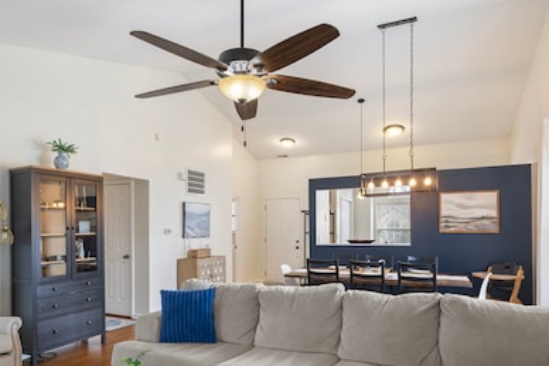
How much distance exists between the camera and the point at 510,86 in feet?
20.2

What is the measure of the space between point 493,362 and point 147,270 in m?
4.43

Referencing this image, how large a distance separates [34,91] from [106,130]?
0.95 metres

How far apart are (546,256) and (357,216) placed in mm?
4655

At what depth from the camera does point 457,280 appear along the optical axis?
4.77 meters

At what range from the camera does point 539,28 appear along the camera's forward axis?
16.4ft

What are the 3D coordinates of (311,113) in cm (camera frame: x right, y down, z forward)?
(62, -115, 724)

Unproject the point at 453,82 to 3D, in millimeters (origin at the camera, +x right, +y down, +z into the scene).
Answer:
(2497, -1372, 6107)

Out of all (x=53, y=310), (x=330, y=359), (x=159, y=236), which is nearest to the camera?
(x=330, y=359)

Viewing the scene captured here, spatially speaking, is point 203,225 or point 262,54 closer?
point 262,54

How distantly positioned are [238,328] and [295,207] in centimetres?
623

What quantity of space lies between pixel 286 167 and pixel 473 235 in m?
4.19

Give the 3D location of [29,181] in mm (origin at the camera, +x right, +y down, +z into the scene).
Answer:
(-2330, -5, 3806)

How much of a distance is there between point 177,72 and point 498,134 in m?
5.55

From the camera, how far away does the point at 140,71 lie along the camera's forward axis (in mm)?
5555

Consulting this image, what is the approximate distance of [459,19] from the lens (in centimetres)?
479

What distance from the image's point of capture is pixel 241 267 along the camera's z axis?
862 centimetres

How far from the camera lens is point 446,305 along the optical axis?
247cm

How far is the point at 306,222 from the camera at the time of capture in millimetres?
8955

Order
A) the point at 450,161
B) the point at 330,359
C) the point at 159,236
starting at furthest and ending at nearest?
the point at 450,161 → the point at 159,236 → the point at 330,359

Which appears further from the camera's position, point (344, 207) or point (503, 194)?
point (344, 207)

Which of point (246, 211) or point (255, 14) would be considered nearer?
point (255, 14)

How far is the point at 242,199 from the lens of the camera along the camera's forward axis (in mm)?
8803
